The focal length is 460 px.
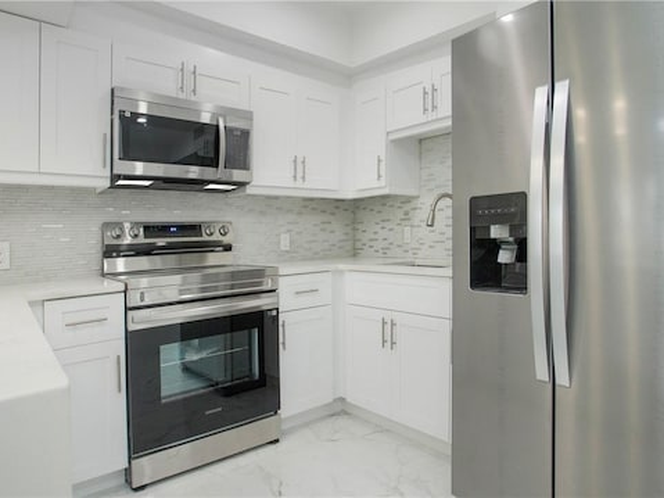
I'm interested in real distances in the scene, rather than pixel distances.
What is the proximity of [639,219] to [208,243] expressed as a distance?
2.17 meters

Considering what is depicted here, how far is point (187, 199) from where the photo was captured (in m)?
2.71

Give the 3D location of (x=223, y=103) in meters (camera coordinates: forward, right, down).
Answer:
(2.54, -0.59, -0.80)

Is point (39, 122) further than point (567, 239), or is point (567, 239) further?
point (39, 122)

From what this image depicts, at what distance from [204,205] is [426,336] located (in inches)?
58.9

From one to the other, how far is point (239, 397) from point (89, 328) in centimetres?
80

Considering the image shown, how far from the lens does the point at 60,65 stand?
202cm

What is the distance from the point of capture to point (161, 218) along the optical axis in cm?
261

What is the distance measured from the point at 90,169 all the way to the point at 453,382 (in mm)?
1835

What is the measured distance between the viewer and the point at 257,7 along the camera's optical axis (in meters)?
2.61

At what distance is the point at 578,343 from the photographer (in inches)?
55.8

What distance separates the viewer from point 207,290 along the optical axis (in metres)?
2.23

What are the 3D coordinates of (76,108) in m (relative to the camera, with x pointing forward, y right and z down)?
(2.07, -1.13, -0.62)

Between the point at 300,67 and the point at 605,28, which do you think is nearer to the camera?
the point at 605,28

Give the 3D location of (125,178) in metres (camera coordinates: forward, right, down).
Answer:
(2.16, -0.96, -0.33)

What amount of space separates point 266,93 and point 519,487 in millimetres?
2322

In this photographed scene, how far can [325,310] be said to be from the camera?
2758 mm

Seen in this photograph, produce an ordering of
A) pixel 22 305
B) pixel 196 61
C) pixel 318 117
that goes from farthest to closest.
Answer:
pixel 318 117 → pixel 196 61 → pixel 22 305

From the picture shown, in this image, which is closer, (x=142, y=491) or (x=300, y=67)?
(x=142, y=491)

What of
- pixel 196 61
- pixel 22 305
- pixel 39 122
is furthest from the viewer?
pixel 196 61

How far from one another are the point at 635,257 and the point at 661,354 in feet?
0.91

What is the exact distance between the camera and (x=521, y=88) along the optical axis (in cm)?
156

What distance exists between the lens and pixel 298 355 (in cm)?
265
